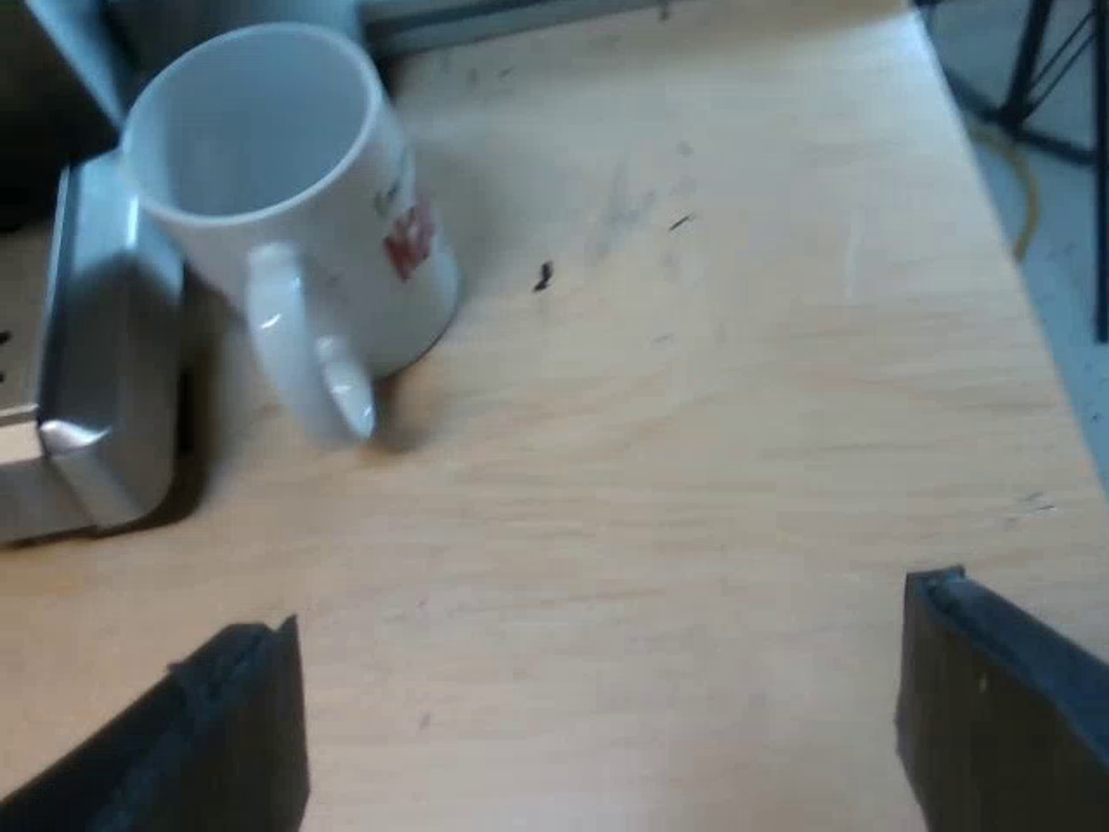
the white mug physical width ... 7.4 cm
the white mug depth estimate ... 29.8 cm
